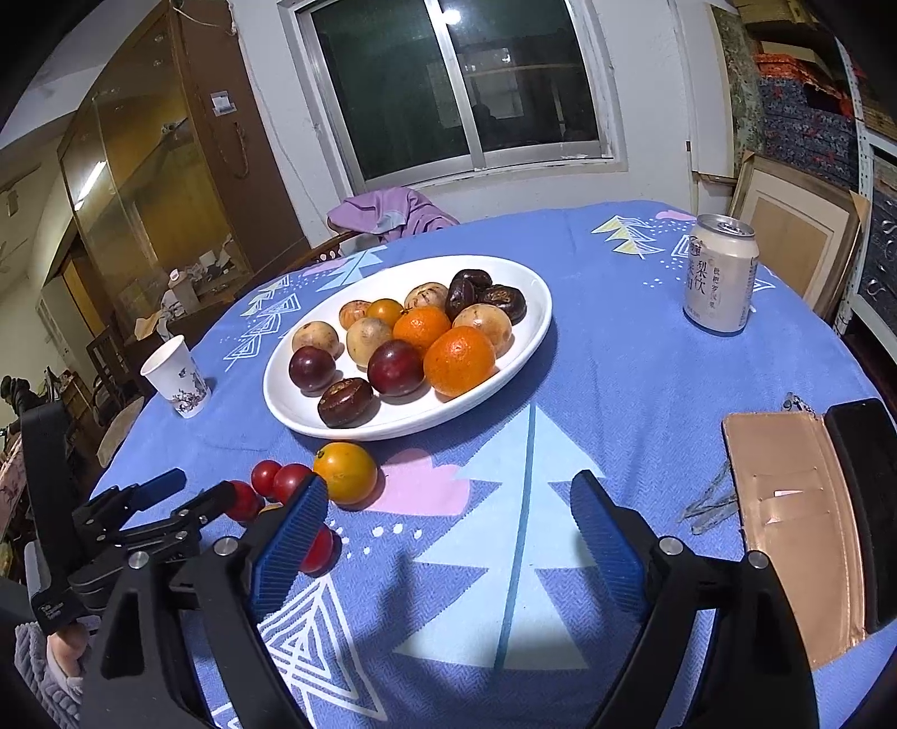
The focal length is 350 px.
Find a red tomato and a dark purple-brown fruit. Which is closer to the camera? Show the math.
Red tomato: pixel (266, 469), depth ≈ 20.7 cm
Dark purple-brown fruit: pixel (393, 368), depth ≈ 22.9 cm
Compare the depths: 20.7 < 22.9
Closer: red tomato
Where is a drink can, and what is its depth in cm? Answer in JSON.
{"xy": [724, 252], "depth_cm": 18.2}
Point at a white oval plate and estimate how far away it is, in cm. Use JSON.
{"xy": [297, 406], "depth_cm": 25.8}
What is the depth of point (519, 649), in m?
0.116
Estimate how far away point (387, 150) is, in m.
1.220
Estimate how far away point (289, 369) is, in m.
0.268
